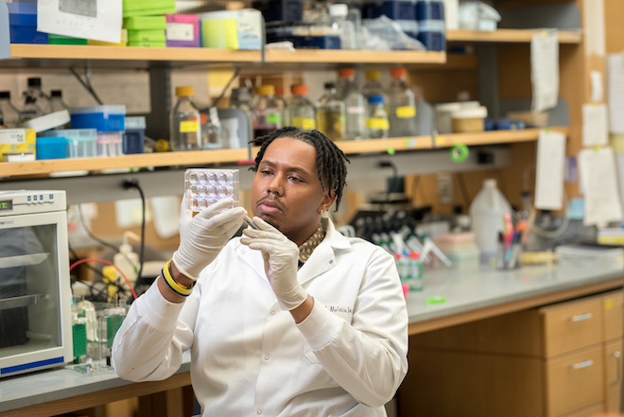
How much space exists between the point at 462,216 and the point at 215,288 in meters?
2.04

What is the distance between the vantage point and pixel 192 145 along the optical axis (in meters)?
2.66

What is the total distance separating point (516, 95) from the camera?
407 cm

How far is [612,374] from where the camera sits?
3293 mm

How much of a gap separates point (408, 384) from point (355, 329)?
180cm

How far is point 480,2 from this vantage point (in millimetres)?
3656

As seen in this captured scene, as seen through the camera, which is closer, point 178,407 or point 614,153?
point 178,407

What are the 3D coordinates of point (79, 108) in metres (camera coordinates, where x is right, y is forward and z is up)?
(-0.67, 2.45, 0.29)

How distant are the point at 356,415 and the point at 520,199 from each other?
2.39 metres

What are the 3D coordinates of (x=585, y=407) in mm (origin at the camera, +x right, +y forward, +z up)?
(1017, 3168, -737)

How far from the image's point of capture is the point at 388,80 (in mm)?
3758

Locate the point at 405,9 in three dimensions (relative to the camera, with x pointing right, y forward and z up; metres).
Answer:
(0.35, 3.21, 0.75)

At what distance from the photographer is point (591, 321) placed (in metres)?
3.21

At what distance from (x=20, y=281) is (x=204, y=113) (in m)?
0.89

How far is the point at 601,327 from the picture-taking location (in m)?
3.25

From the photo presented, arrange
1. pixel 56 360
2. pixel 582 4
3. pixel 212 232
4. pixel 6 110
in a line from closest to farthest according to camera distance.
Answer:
pixel 212 232 < pixel 56 360 < pixel 6 110 < pixel 582 4

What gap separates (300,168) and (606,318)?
1861 mm

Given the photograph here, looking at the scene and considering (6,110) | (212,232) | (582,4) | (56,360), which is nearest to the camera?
(212,232)

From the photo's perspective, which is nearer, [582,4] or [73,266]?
[73,266]

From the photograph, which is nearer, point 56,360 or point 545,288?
point 56,360

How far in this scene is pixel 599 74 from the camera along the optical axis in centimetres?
391

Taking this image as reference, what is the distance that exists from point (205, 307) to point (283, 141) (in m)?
0.43

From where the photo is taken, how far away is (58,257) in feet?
6.87
